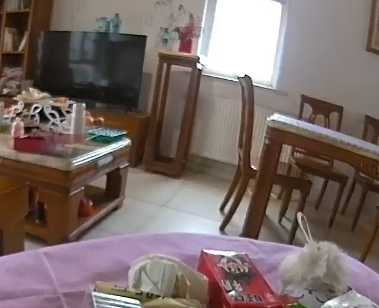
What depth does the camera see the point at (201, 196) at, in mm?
The distance between the lens and the point at (201, 196) is 3004mm.

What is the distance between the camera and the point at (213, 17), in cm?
Measured from the camera, the point at (213, 17) is 363.7cm away.

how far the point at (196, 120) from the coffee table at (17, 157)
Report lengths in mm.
From the point at (196, 120) to the coffee table at (17, 157) it is 2211mm.

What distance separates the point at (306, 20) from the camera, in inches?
Seen from the camera, the point at (306, 20) lies at a depth of 133.6in.

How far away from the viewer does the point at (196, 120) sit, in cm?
Relative to the camera, the point at (196, 120) sits at a depth of 372.4cm.

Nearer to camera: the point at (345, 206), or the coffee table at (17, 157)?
When the point at (345, 206) and the coffee table at (17, 157) are compared by distance to the camera, the closer is the coffee table at (17, 157).

